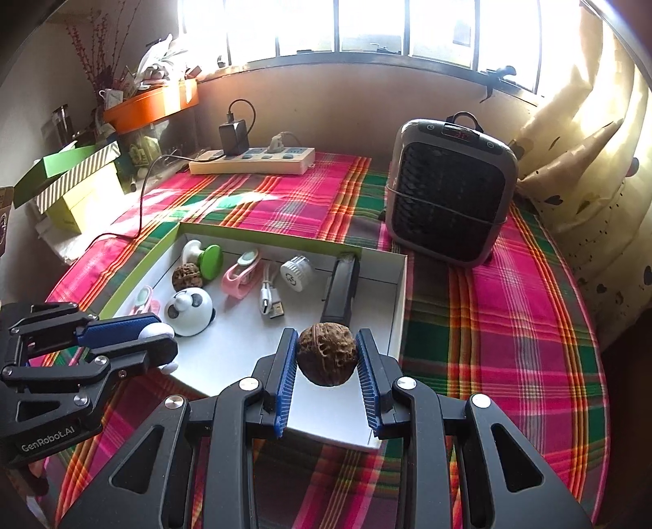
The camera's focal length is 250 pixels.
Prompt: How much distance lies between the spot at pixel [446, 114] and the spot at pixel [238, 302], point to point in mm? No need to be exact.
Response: That's roughly 478 millimeters.

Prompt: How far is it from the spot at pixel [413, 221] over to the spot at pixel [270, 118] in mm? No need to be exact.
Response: Looks like 463 millimeters.

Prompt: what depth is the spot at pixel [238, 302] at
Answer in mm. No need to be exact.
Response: 209 millimeters from the camera.

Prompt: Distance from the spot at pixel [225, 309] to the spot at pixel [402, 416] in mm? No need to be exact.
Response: Close to 176 millimeters.

